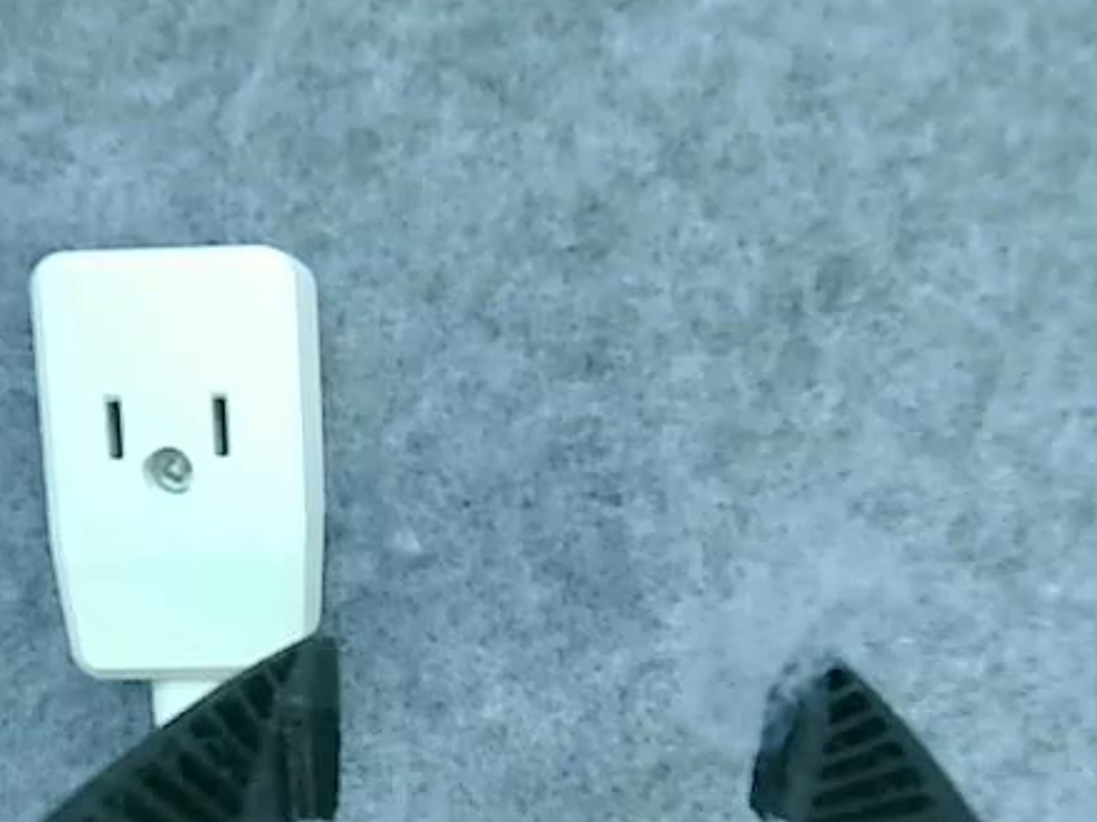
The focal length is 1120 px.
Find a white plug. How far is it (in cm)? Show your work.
Location: (178, 353)
Opposite edges: (48, 489), (320, 477)
Span in pixels = √((320 − 48)² + (489 − 477)²) = 272 px
Actual span ≈ 3.0 cm
Distance from the camera = focal length × actual span / span in pixels = 1120 × 3.0 / 272 = 12.4 cm
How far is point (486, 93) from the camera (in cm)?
13.9
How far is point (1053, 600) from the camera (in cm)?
14.3
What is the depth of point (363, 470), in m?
0.143
